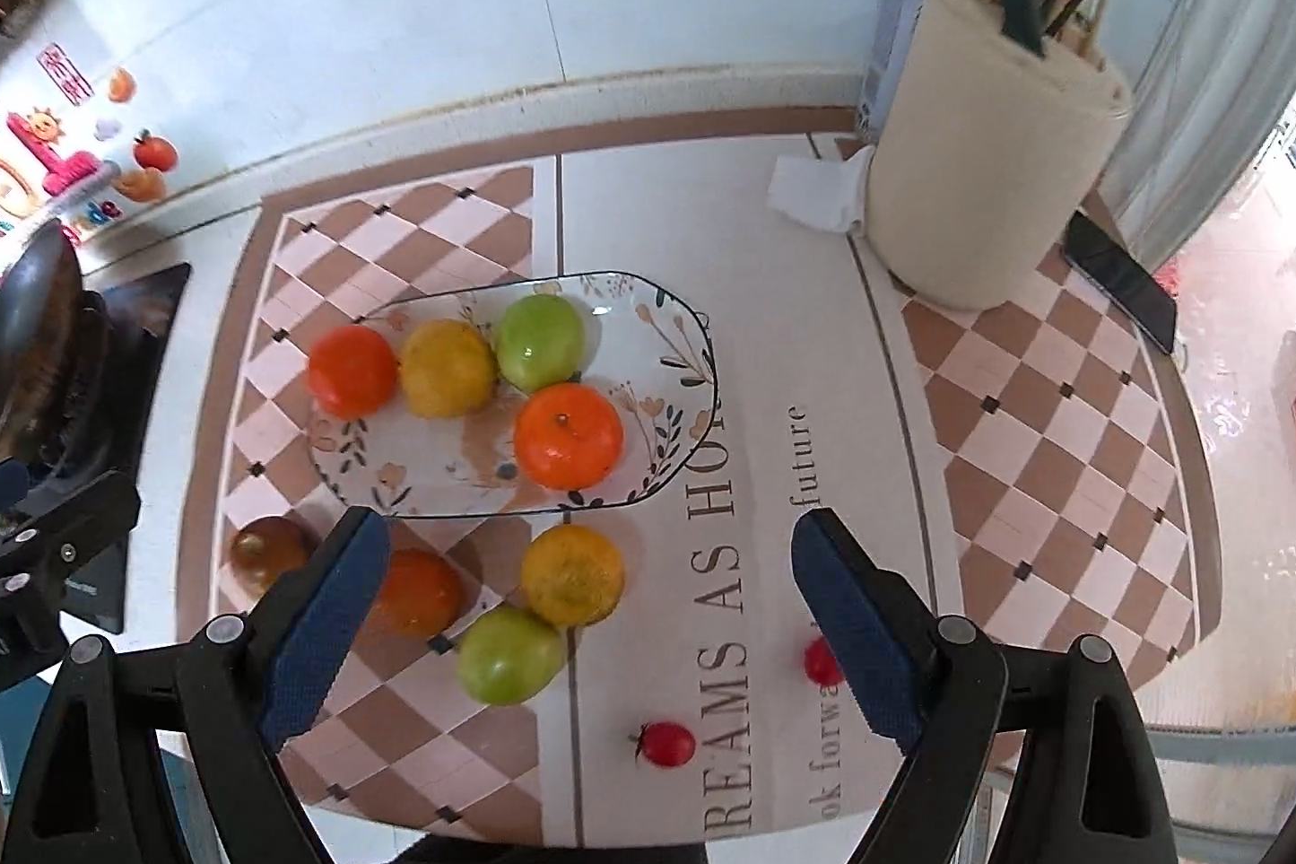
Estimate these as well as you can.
Edge to edge, how wide is the small orange at (569, 426), in millimeters? Roughly is fine.
60 mm

I'm trying to figure out if the green apple at (509, 653) or the floral plate is closer to the camera. Which?
the green apple

Find the distance between the small orange at (569, 426) and the camera. Report lengths in millimeters. Roughly is fine.
296 mm

how far between the small orange at (569, 426) and the floral plate at (400, 463)
Report lengths in millimeters. Roughly is fine.
132 mm

How wide must the gripper open to fit around the yellow lemon-like fruit at (445, 362), in millimeters? Roughly is fine.
60 mm

Need depth of the yellow lemon-like fruit at (445, 362) from the camera. Report lengths in millimeters. Roughly is fine.
319 mm

